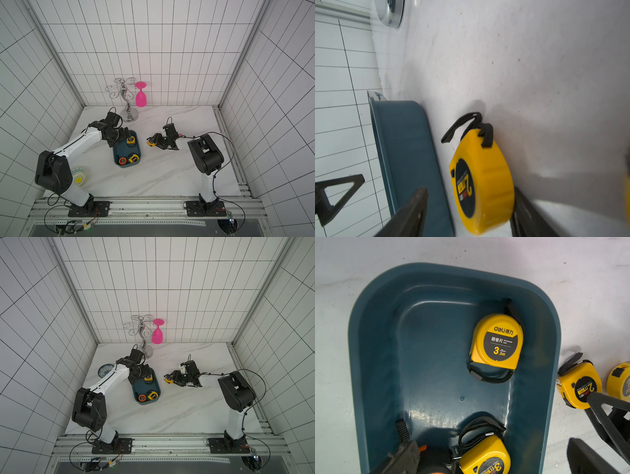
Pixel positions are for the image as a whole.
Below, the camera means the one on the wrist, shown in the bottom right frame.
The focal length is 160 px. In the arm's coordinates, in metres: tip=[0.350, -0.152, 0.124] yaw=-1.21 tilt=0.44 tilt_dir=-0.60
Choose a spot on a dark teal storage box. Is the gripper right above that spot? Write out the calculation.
Dark teal storage box: pixel (370, 359)
Going straight down, the gripper lands at: (454, 380)
Offset right in the image ≈ -0.067 m
Offset up in the image ≈ 0.041 m
Image right, in the arm's axes = (cos(yaw), sin(yaw)) = (cos(-1.21), sin(-1.21)) = (0.353, -0.936)
Image up, in the arm's axes = (-sin(yaw), cos(yaw)) = (0.936, 0.353)
Move = offset right × image right + offset up × image up = -0.067 × (0.353, -0.936) + 0.041 × (0.936, 0.353) = (0.015, 0.077) m
New position = tip + move = (0.350, -0.152) + (0.015, 0.077) = (0.365, -0.075) m
Distance to move = √(0.015² + 0.077²) = 0.078 m
Lined up (within 0.02 m)? 0.078 ≥ 0.02, so no
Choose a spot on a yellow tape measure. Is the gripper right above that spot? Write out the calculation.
Yellow tape measure: pixel (496, 342)
Going straight down, the gripper lands at: (454, 380)
Offset right in the image ≈ 0.041 m
Offset up in the image ≈ 0.044 m
Image right, in the arm's axes = (cos(yaw), sin(yaw)) = (cos(-1.21), sin(-1.21)) = (0.353, -0.936)
Image up, in the arm's axes = (-sin(yaw), cos(yaw)) = (0.936, 0.353)
Move = offset right × image right + offset up × image up = 0.041 × (0.353, -0.936) + 0.044 × (0.936, 0.353) = (0.056, -0.023) m
New position = tip + move = (0.350, -0.152) + (0.056, -0.023) = (0.406, -0.175) m
Distance to move = √(0.056² + (-0.023)²) = 0.061 m
Lined up (within 0.02 m)? 0.061 ≥ 0.02, so no
